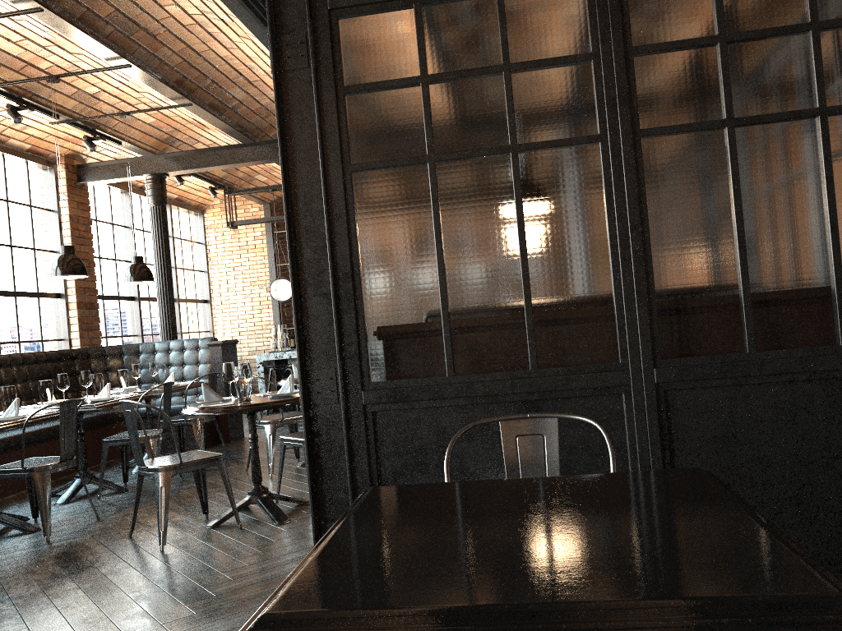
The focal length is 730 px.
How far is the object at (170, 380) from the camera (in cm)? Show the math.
Opposite edges: (159, 386), (174, 372)
Physical size ≈ 19.8 cm
Size in pixels = √((174 - 159)² + (386 - 372)²) = 21 px
Distance from the camera = focal length · physical size / size in pixels = 730 · 19.8 / 21 = 688.3 cm
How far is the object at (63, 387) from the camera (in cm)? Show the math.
Opposite edges: (62, 372), (64, 399)
Physical size ≈ 21.6 cm
Size in pixels = √((64 - 62)² + (399 - 372)²) = 27 px
Distance from the camera = focal length · physical size / size in pixels = 730 · 21.6 / 27 = 584.0 cm
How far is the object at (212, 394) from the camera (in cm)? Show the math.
Opposite edges: (201, 384), (233, 400)
Physical size ≈ 23.2 cm
Size in pixels = √((233 - 201)² + (400 - 384)²) = 36 px
Distance from the camera = focal length · physical size / size in pixels = 730 · 23.2 / 36 = 470.4 cm
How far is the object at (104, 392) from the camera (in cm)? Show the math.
Opposite edges: (86, 403), (110, 387)
Physical size ≈ 23.6 cm
Size in pixels = √((110 - 86)² + (403 - 387)²) = 29 px
Distance from the camera = focal length · physical size / size in pixels = 730 · 23.6 / 29 = 594.1 cm
